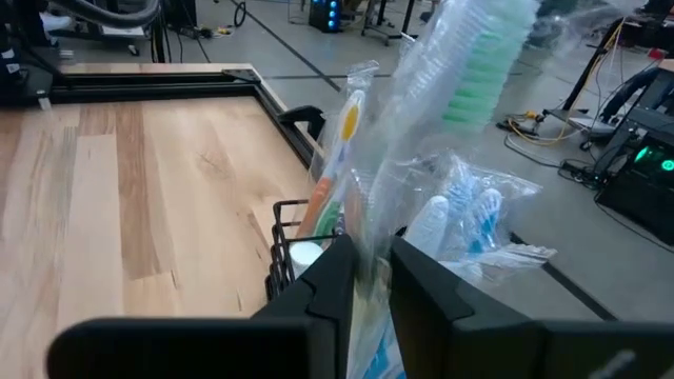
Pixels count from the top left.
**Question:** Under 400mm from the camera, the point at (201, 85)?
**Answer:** no

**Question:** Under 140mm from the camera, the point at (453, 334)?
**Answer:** yes

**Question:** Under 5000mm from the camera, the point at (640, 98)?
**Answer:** yes

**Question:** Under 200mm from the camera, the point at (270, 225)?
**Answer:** no

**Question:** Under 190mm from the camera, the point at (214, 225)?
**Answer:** no

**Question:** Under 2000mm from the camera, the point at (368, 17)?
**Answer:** no

